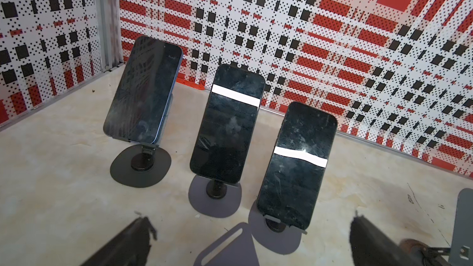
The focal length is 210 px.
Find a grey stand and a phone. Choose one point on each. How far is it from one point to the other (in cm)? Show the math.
Grey stand: pixel (221, 207), depth ≈ 31.9 cm
Phone: pixel (217, 162), depth ≈ 28.5 cm
Gap in the image plane ≈ 7.2 cm
Depth gap = 31.9 - 28.5 = 3.4 cm
Straight-line distance = sqrt(gap in the image plane^2 + depth gap^2) = sqrt(7.2^2 + 3.4^2) = 8.0 cm
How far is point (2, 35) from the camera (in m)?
0.35
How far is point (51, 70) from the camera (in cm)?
44.8
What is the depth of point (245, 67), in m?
0.59
